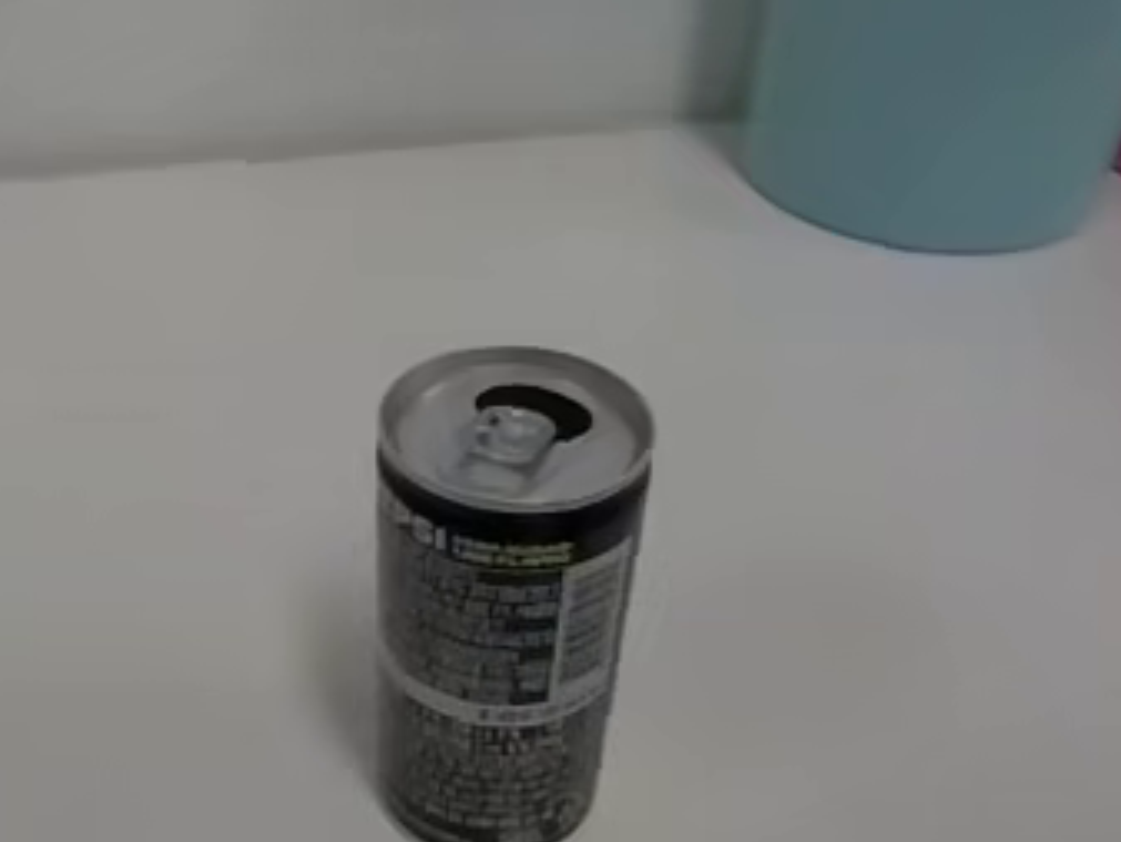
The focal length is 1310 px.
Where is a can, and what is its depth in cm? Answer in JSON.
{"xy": [507, 524], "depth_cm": 22.7}
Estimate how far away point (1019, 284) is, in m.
0.501
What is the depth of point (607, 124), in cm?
61.0
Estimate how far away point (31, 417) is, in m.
0.423
